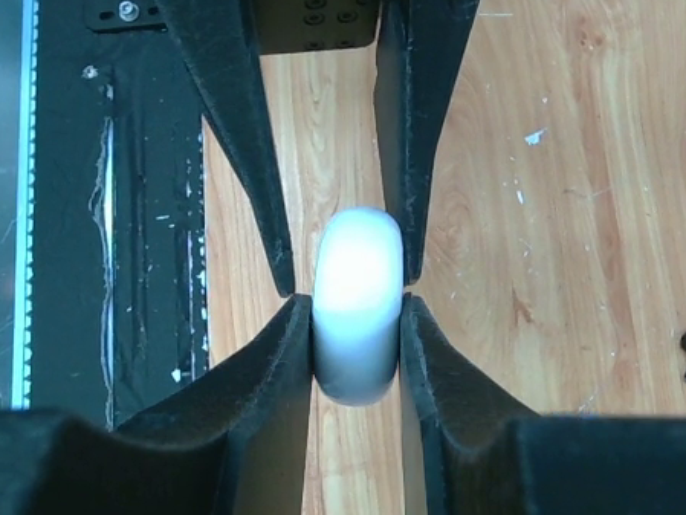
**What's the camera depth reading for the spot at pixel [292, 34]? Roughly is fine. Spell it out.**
seven inches

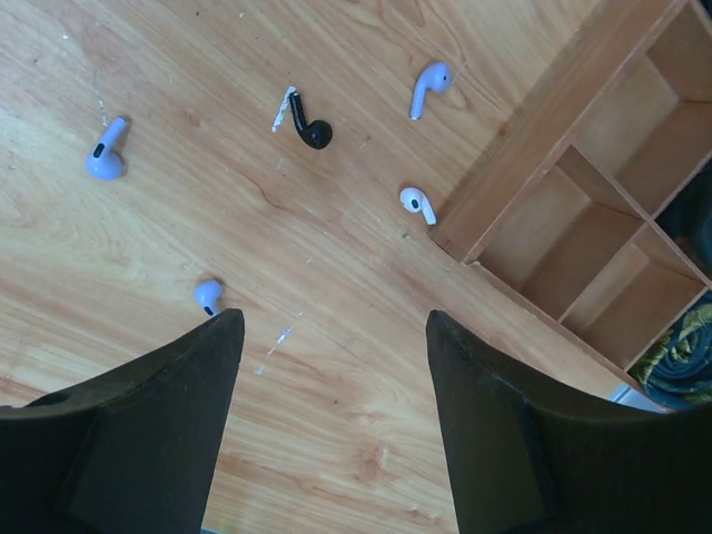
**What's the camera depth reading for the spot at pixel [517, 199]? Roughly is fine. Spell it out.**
nine inches

